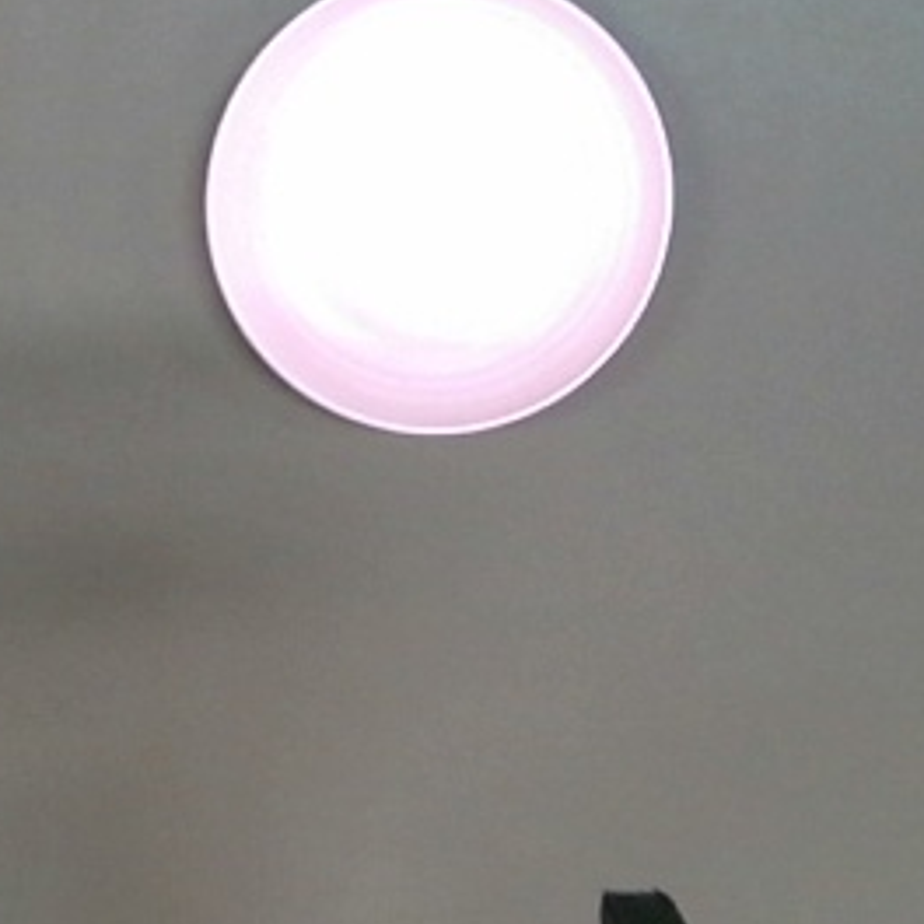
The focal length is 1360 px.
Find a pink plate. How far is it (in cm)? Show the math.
Pixel: (442, 194)
Edge pixels: (204, 201), (673, 201)
Apparent size = 673 - 204 = 469 px
Real size ≈ 20.0 cm
Distance from the camera = focal length · real size / apparent size = 1360 · 20.0 / 469 = 58.0 cm
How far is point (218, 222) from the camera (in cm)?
58.1
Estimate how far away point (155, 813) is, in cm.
66.4
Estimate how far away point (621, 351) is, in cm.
61.0
